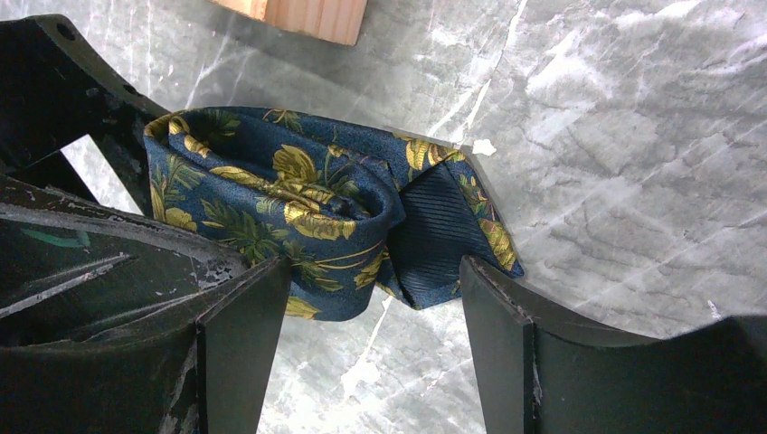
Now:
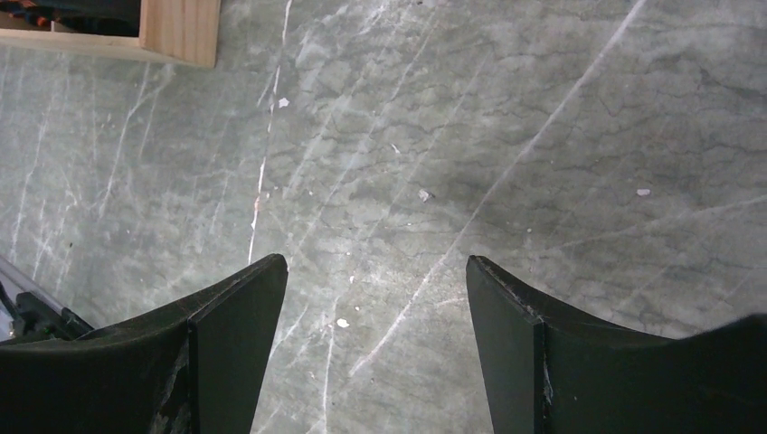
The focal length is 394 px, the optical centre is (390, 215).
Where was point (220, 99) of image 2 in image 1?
[357, 100]
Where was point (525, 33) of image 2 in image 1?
out of view
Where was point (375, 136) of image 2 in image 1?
[674, 273]
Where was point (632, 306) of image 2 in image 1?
out of view
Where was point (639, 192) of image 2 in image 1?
out of view
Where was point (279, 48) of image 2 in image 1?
[498, 48]
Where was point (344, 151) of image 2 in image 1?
[592, 271]
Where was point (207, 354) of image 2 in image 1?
on the gripper
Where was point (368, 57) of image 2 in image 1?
[713, 126]
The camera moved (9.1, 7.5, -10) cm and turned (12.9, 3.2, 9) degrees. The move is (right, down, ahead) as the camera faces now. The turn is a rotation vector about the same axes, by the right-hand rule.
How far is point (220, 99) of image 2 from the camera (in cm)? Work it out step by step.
Same point in image 1: (357, 100)
Lens distortion: small
With the camera's turn undone = (357, 100) rotated by (-12.9, -3.2, -9) degrees = (326, 199)
Disparity in x = 326 - 220 = 106 px
Pixels from centre = 326 - 390 = -64 px
Depth = (focal length · move right - pixels from centre · move ahead) / disparity = (394 · 9.1 - (-64) · (-10)) / 106 = (3585.4 - 640) / 106 = 2945.4 / 106 = 27.8 cm
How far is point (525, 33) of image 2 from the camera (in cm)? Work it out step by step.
Same point in image 1: out of view, so can't triangulate
Estimated depth ≈ 17.7 cm
